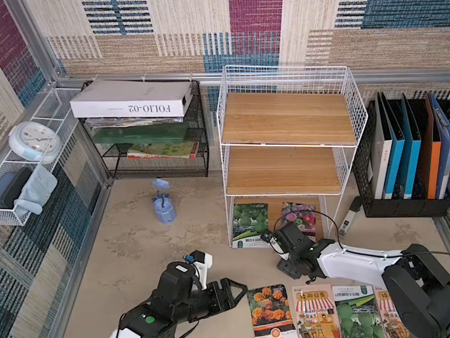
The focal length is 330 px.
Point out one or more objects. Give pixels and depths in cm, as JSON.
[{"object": "blue file folder", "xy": [447, 139], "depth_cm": 88.1}, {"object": "black file organizer", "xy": [403, 150], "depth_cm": 90.3}, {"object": "black mesh document tray", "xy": [118, 166], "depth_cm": 114.3}, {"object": "green and red book", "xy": [188, 151], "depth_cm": 102.2}, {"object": "orange file folder", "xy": [434, 175], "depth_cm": 98.8}, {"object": "green plastic case", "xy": [173, 134], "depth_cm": 101.6}]
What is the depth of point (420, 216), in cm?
108.8
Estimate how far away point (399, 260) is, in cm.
54.8
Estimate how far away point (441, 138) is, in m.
0.89
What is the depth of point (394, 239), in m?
1.04
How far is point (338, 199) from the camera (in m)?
0.85
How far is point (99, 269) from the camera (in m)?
0.99
